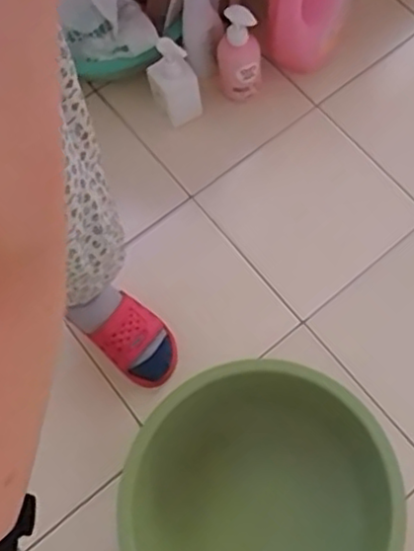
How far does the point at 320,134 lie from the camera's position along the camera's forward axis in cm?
115.2

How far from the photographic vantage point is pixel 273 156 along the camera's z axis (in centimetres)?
115.3

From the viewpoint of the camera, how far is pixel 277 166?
1.15 metres

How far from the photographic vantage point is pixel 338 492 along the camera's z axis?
3.056 ft

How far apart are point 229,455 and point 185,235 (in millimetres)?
368

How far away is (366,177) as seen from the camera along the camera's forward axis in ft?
3.68

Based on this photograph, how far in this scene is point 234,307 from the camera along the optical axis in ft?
3.61

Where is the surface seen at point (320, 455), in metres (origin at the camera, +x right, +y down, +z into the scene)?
(0.165, 0.257, 0.963)

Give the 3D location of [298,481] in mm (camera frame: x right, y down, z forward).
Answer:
(133, 292, 962)

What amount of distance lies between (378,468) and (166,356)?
0.35 m

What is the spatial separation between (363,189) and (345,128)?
116 millimetres

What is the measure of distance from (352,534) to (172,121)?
70.7cm

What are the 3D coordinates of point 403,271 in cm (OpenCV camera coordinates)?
(32.7, -0.8, 108.3)

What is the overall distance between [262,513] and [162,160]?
1.928 feet

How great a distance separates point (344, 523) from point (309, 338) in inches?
10.78

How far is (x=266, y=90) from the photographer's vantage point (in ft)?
3.84

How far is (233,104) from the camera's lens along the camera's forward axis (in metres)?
1.17

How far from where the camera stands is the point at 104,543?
0.98 m
